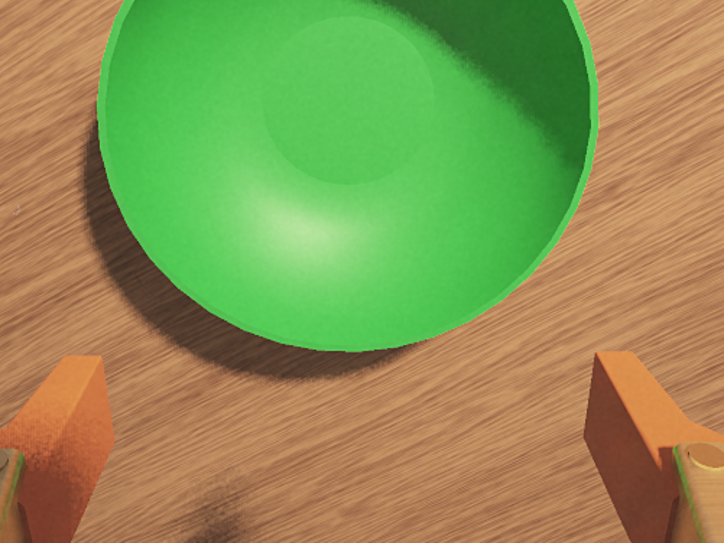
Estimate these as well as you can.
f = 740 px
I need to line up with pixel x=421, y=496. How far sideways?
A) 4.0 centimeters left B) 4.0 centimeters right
B)

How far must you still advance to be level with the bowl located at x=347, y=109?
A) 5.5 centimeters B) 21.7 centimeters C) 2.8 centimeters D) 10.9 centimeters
B)

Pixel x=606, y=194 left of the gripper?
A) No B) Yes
A)

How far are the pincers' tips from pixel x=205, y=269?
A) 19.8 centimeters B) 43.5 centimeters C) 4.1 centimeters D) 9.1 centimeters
A)

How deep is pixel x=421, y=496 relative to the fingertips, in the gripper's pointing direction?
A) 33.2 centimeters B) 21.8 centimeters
B)

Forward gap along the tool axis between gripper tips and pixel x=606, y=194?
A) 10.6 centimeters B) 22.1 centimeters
B)

